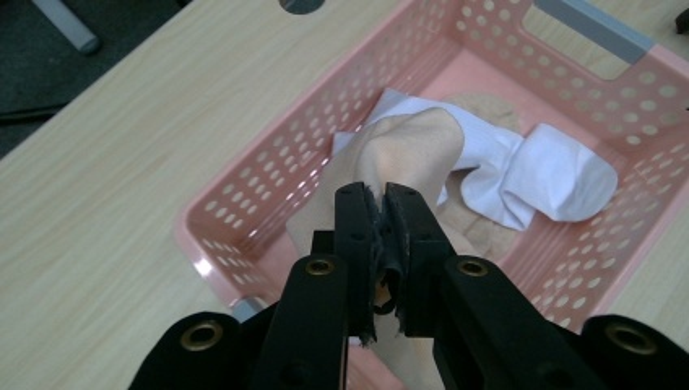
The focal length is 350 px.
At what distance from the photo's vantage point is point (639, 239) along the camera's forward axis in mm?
197

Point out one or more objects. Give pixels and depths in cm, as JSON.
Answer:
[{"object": "crumpled white cloth sock", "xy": [520, 166], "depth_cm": 27.6}]

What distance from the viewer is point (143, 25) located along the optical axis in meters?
1.18

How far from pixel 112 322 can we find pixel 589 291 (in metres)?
0.33

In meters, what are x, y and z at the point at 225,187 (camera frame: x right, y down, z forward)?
(-0.076, -0.005, 0.225)

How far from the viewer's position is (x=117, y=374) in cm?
26.5

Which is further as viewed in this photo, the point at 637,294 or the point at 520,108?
the point at 520,108

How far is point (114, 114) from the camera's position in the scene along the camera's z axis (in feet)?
1.08

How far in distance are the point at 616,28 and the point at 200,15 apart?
1.183 feet

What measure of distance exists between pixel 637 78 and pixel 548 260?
14.2 centimetres

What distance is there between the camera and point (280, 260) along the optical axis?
282 mm

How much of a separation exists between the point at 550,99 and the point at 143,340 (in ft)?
1.27

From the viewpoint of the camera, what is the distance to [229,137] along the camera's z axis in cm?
31.8

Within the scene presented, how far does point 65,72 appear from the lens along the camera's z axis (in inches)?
45.03

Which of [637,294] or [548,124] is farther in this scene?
[548,124]

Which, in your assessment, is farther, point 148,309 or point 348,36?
point 348,36

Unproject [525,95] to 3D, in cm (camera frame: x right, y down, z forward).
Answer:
(16.2, -9.0, 31.4)

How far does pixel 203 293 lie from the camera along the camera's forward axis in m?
0.28
